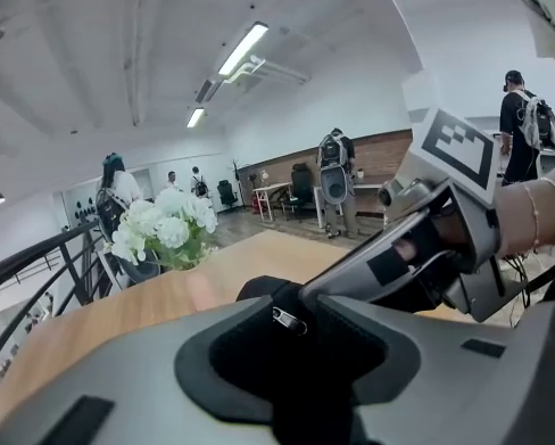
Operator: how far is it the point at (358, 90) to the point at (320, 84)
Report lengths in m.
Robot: ~0.78 meters
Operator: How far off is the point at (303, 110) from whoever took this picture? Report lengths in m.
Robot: 2.99 meters.
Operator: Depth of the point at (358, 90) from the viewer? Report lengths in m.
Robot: Its depth is about 2.09 meters.
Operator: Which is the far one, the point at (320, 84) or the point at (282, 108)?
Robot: The point at (282, 108) is farther.
